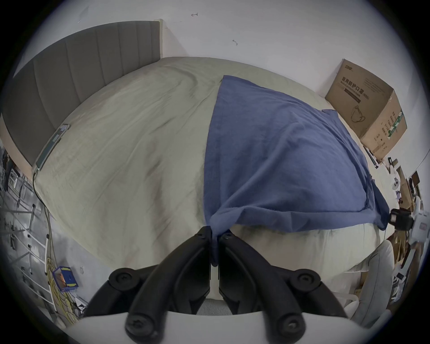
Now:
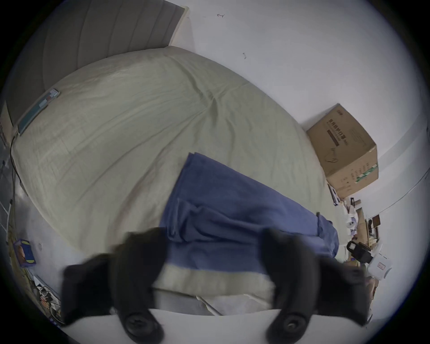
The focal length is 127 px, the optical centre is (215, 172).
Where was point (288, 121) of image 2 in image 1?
[303, 91]
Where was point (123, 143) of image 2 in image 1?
[133, 143]
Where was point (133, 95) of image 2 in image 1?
[137, 103]
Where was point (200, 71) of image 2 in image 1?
[197, 68]
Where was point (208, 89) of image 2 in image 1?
[210, 79]
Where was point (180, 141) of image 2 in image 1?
[192, 126]
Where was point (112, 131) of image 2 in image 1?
[122, 136]
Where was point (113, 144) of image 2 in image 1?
[124, 147]
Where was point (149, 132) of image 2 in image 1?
[158, 127]
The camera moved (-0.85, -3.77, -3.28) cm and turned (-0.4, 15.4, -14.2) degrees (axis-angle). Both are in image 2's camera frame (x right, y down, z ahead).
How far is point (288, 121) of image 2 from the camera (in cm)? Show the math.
Same point in image 1: (303, 91)
Lens distortion: too large to triangulate
Depth ~ 74.7 cm
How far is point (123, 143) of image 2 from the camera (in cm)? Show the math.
Same point in image 1: (133, 143)
Lens distortion: too large to triangulate
Depth ~ 17.0 cm
